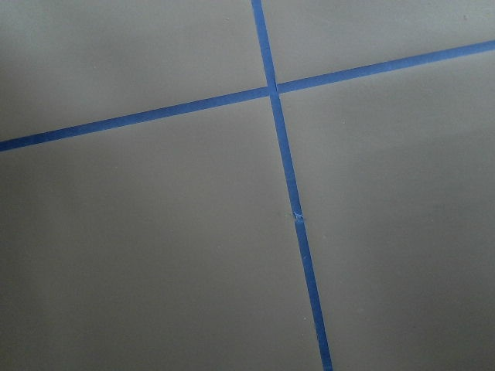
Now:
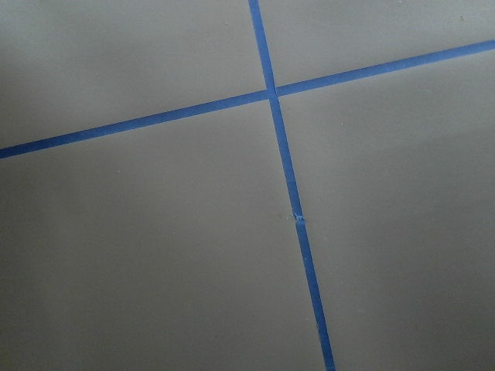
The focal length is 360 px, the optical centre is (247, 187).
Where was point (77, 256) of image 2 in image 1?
[73, 253]
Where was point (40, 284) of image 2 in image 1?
[35, 281]
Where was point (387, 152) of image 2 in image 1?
[387, 151]
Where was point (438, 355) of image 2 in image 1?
[436, 357]
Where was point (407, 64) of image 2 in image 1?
[409, 63]
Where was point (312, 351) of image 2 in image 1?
[310, 351]
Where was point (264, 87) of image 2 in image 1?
[265, 84]
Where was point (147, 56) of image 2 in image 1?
[147, 50]
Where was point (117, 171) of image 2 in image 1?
[115, 167]
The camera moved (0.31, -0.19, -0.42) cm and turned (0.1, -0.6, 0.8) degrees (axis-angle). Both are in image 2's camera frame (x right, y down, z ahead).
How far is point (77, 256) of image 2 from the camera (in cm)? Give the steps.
Same point in image 1: (73, 253)
Lens distortion: small
Corrected for the turn = (73, 253) rotated by (-0.1, 0.6, -0.8) degrees = (79, 256)
Parallax in x = 79 - 77 = 2 px, too small to triangulate
Depth ≈ 38.7 cm
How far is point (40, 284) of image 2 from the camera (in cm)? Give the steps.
Same point in image 1: (35, 281)
Lens distortion: small
Corrected for the turn = (35, 281) rotated by (-0.1, 0.6, -0.8) degrees = (41, 284)
Parallax in x = 41 - 40 = 1 px, too small to triangulate
Depth ≈ 38.9 cm
